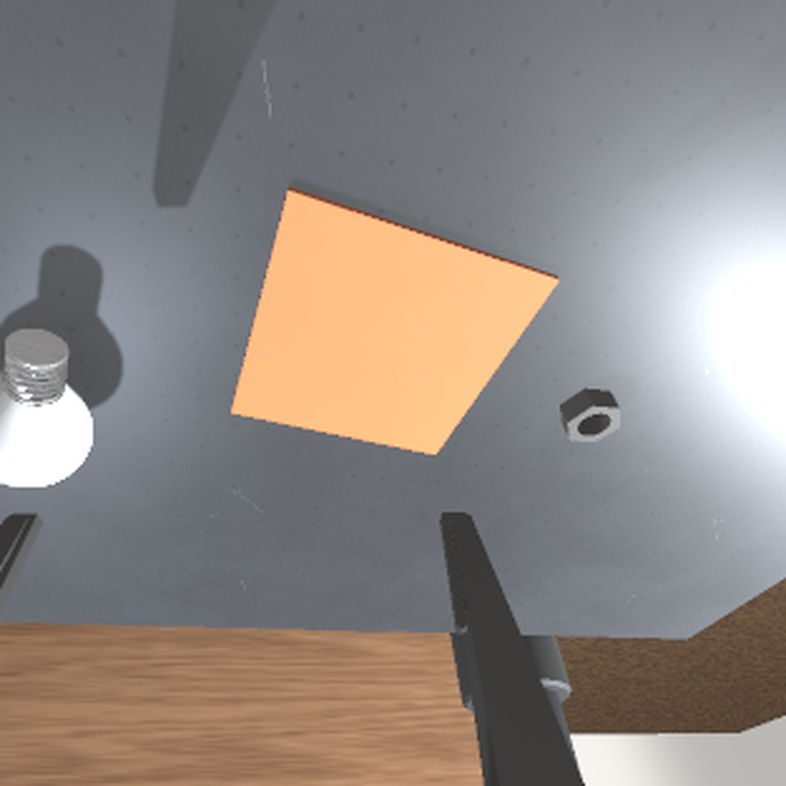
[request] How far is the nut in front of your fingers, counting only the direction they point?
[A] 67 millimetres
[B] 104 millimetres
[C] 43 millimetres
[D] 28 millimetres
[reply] A
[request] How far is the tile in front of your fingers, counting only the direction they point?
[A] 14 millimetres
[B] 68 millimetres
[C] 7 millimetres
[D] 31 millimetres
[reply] B
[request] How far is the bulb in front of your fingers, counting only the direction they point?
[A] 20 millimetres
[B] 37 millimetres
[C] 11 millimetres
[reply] B
